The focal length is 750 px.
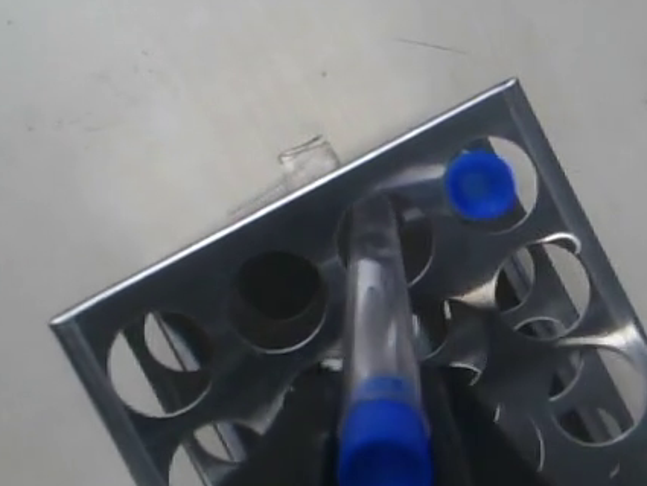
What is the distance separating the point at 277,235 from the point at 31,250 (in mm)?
116

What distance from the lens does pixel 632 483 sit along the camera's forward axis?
0.526ft

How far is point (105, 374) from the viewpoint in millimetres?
154

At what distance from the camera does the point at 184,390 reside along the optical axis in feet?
0.512

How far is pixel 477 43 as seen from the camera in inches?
9.57

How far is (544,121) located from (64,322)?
16.4 centimetres

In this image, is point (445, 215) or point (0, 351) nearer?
point (445, 215)

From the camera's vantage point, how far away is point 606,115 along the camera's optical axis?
0.804ft

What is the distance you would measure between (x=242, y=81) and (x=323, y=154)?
3.4cm

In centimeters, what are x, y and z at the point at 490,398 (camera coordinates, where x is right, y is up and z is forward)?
(3.6, -3.3, 15.9)

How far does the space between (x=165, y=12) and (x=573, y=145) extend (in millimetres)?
139

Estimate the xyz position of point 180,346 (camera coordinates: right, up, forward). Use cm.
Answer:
(-2.9, -2.1, 15.8)

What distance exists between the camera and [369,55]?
0.793ft

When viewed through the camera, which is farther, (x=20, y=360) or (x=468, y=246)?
(x=20, y=360)

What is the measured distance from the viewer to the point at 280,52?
9.46 inches

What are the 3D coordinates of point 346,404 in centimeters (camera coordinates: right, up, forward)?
(0.3, -2.2, 10.1)

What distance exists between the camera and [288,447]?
0.298 ft

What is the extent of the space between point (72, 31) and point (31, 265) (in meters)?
0.073

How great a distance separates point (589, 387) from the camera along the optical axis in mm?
160

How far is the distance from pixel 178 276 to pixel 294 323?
0.025m

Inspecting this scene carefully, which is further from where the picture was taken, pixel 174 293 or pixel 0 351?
pixel 0 351
